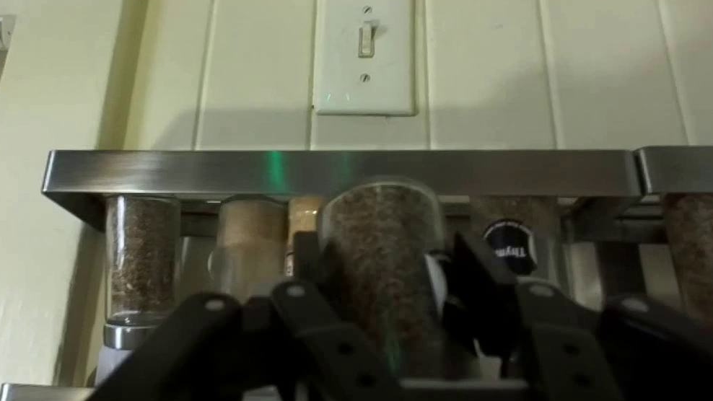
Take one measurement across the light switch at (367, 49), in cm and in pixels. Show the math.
Physical size ≈ 7.1 cm
Opposite edges: (317, 49), (413, 49)
Size in pixels = 413 - 317 = 96 px
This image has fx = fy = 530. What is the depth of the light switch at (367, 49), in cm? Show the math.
Depth = focal length · physical size / size in pixels = 530 · 7.1 / 96 = 39.2 cm
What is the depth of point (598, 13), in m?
0.392
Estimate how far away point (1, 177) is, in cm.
36.9
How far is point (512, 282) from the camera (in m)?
0.130
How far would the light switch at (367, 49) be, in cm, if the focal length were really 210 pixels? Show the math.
Depth = focal length · physical size / size in pixels = 210 · 7.1 / 96 = 15.5 cm
